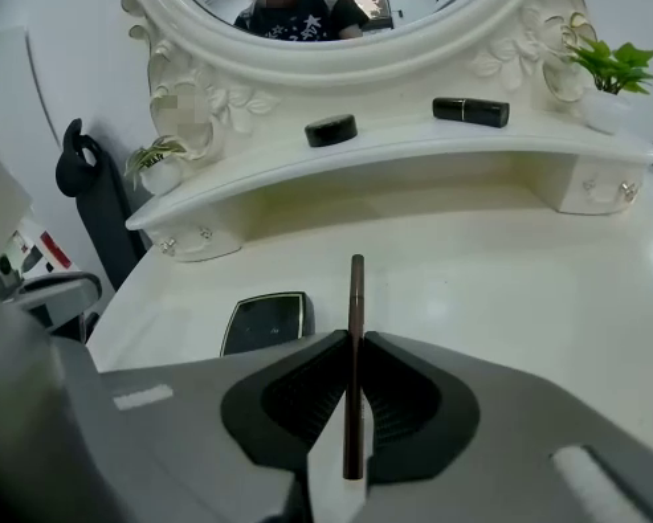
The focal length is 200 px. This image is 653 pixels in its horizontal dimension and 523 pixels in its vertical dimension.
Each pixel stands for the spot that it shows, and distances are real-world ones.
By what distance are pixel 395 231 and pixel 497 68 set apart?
0.768 ft

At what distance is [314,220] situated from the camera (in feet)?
0.814

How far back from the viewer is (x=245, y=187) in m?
0.166

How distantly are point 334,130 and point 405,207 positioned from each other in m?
0.118

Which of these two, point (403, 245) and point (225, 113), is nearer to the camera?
point (403, 245)

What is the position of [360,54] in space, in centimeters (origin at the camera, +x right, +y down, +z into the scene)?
(2.6, -20.7, 13.8)

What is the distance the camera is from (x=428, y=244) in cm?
16.7

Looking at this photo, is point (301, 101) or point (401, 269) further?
point (301, 101)

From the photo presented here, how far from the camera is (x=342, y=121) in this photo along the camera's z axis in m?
0.149

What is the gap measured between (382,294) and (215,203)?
197 millimetres

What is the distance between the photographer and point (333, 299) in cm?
16.2

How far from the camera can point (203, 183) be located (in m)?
0.204

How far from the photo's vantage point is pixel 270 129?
0.231 m

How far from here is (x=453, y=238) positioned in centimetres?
16.1

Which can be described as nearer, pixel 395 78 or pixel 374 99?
pixel 395 78

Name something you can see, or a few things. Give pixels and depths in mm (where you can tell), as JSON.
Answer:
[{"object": "compact", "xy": [266, 323], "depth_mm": 142}, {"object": "shelf", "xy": [376, 155], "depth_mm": 133}, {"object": "thin brown makeup pencil", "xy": [354, 352]}]

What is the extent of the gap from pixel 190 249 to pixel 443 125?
32.4 centimetres

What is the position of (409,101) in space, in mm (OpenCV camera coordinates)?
(92, -186, 175)
